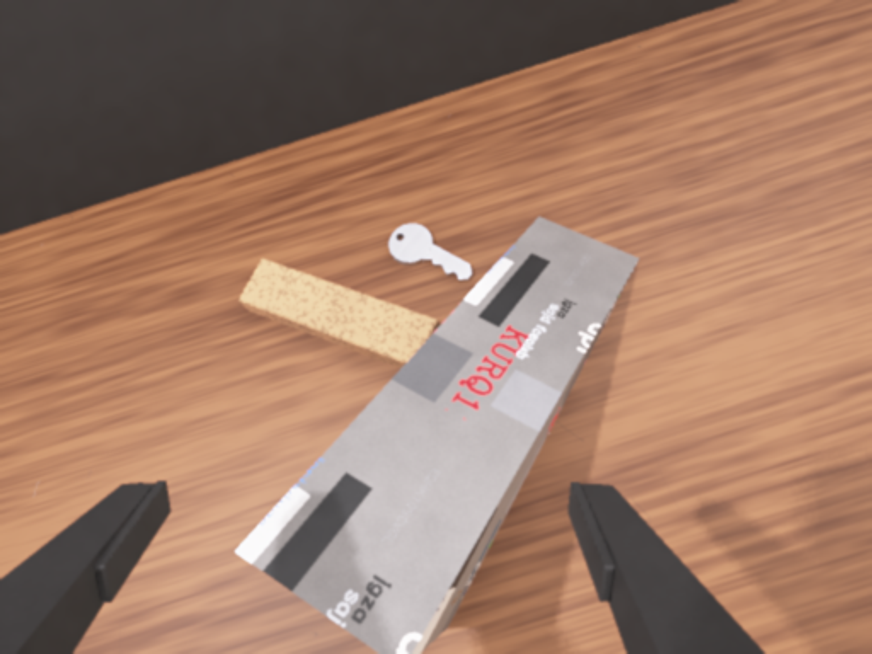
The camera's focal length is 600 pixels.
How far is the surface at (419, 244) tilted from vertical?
about 89°
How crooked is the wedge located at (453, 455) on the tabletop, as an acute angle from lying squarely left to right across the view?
about 60°
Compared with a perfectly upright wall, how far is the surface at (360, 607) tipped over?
about 61°
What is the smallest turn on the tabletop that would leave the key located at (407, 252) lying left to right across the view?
about 25°
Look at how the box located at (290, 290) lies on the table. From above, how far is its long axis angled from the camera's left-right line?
about 23°
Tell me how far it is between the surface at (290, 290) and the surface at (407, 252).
about 5 cm
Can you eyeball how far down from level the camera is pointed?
about 67°
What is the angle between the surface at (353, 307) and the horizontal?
about 0°
